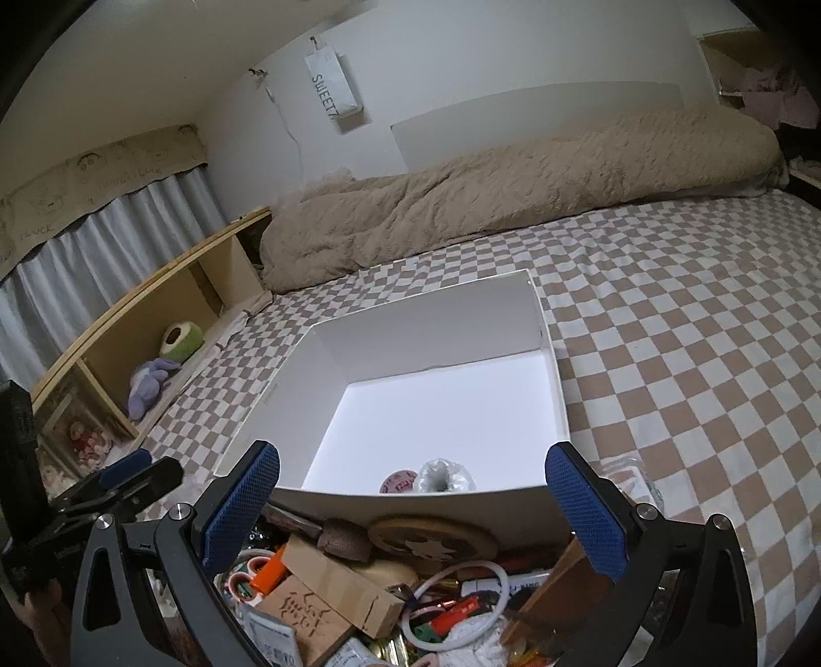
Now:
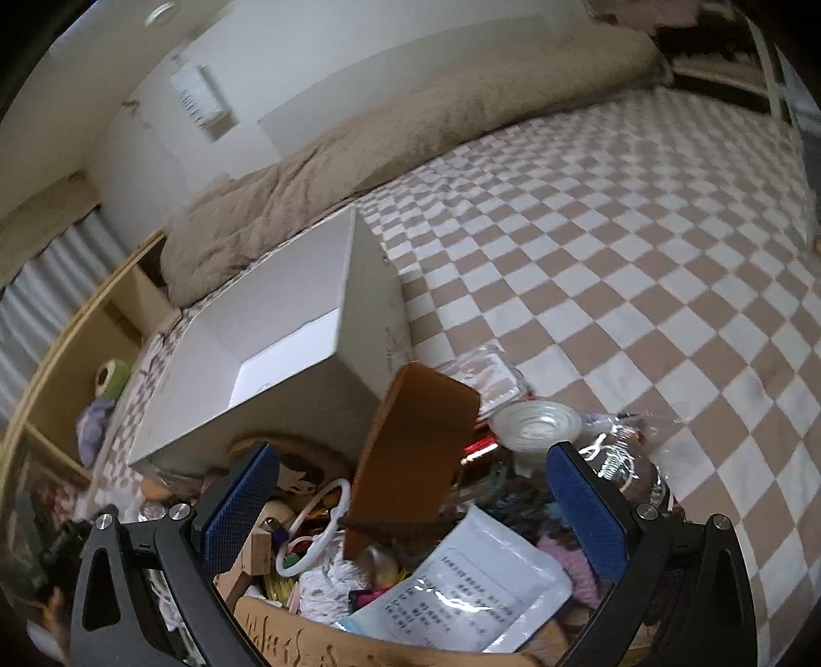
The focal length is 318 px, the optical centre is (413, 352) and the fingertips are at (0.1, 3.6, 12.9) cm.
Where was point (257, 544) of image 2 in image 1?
[391, 612]
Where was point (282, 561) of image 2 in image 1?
[410, 629]
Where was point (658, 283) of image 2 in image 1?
[766, 428]
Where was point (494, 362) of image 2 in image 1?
[635, 475]
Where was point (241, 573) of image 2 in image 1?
[351, 628]
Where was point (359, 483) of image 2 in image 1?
[549, 589]
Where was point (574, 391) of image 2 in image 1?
[691, 516]
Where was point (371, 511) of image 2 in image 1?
[544, 609]
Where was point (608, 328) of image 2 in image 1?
[725, 465]
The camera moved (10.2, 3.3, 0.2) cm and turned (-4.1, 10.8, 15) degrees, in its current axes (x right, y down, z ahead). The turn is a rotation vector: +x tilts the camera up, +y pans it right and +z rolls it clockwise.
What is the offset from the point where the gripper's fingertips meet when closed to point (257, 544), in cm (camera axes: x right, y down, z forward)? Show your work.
Same point in image 1: (391, 612)
Lens distortion: too large to triangulate
Depth by eye ≈ 16.5 cm
Right of the camera ≈ -10.4 cm
Down from the camera ≈ 12.9 cm
Offset = (right, down, depth) − fingertips = (-10.4, 12.9, 16.5) − (0.1, 3.6, 12.9) = (-10.5, 9.3, 3.6) cm
Between the fingers? no
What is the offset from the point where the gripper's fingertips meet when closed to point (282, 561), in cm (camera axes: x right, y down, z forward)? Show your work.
Same point in image 1: (410, 629)
Lens distortion: too large to triangulate
Depth by eye ≈ 16.6 cm
Right of the camera ≈ -8.8 cm
Down from the camera ≈ 14.1 cm
Offset = (right, down, depth) − fingertips = (-8.8, 14.1, 16.6) − (0.1, 3.6, 12.9) = (-8.9, 10.5, 3.7) cm
Between the fingers? no
